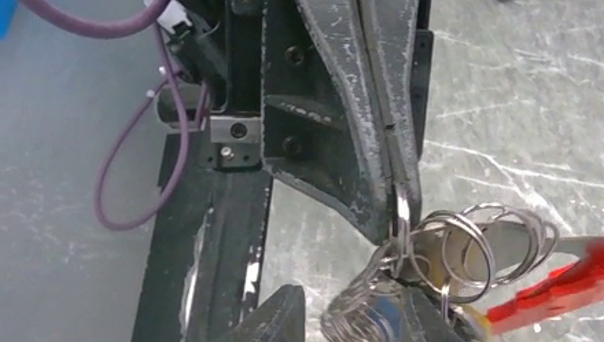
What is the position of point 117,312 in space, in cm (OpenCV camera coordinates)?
(-17.9, 14.0, 59.8)

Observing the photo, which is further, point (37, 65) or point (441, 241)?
point (37, 65)

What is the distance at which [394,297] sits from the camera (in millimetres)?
139

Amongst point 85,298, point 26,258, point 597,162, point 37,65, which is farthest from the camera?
point 37,65

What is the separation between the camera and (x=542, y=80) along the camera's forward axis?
1.960 feet

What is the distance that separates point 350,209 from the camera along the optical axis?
0.162m

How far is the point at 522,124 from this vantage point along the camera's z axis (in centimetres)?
58.0

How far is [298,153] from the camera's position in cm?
20.7

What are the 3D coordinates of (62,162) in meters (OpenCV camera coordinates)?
(-0.268, -0.007, 0.710)

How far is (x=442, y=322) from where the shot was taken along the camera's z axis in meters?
0.111

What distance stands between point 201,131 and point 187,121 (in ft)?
0.058

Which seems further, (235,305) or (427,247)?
(235,305)

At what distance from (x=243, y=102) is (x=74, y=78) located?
606mm

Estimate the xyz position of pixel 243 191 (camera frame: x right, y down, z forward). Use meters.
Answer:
(-0.058, 0.022, 0.628)

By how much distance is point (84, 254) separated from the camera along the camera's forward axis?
64.1 cm

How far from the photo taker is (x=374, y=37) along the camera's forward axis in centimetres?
17.2

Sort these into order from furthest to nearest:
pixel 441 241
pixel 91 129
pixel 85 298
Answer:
pixel 91 129, pixel 85 298, pixel 441 241

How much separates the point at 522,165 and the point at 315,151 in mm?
415

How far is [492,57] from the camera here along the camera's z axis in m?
0.628

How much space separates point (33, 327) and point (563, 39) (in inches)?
24.37

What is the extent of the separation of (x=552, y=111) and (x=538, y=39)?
0.305ft

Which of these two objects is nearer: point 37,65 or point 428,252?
point 428,252

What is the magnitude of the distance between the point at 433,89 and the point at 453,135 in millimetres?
61
